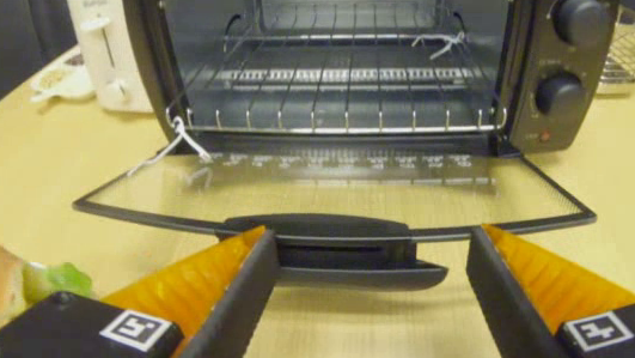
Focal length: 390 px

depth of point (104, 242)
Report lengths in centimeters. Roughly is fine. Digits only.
27
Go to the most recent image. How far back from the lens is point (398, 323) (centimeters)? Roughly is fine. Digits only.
20
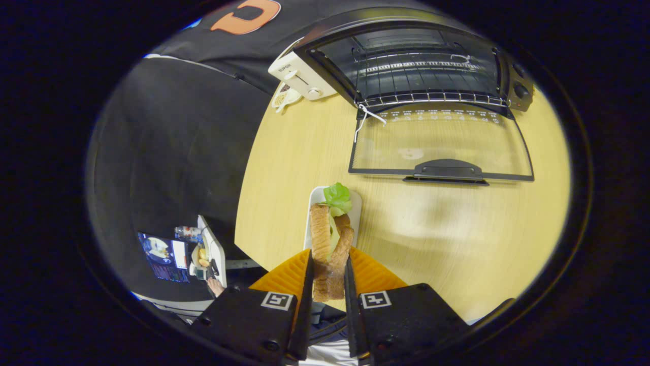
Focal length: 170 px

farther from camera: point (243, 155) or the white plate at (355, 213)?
point (243, 155)
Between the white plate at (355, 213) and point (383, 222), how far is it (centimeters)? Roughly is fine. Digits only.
4
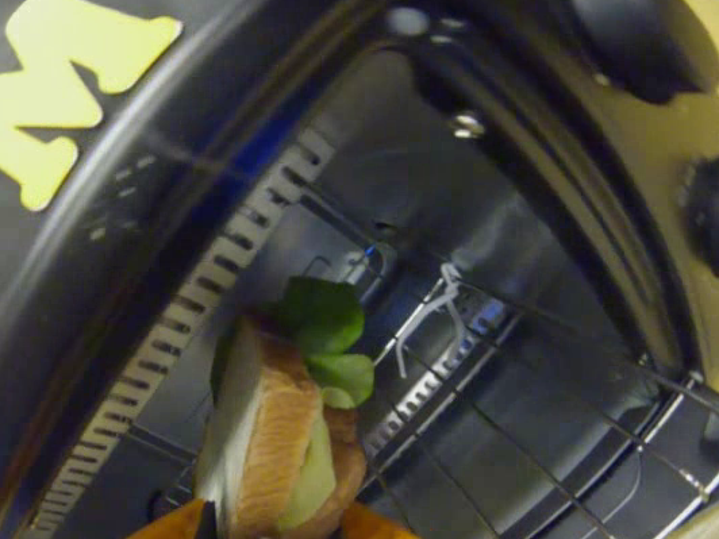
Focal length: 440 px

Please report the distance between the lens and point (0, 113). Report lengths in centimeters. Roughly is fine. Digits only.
44
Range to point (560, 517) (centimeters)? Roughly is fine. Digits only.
14
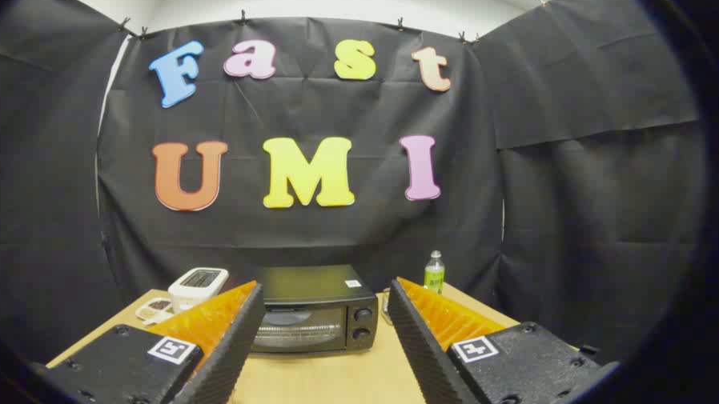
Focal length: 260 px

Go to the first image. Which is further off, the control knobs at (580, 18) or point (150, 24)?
point (150, 24)
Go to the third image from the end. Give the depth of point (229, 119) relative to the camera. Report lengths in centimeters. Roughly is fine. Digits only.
70
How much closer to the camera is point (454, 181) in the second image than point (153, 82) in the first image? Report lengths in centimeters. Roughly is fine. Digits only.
10
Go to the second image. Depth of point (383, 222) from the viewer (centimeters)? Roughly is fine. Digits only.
23
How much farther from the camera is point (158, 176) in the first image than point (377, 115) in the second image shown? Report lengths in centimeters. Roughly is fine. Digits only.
5
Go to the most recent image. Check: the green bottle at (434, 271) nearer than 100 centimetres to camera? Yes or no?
Yes.
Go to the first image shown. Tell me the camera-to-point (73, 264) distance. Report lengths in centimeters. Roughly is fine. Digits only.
25
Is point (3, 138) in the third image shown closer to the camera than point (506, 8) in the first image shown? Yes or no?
No.
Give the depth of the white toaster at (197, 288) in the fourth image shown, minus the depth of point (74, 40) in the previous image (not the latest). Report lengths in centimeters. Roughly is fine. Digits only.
8
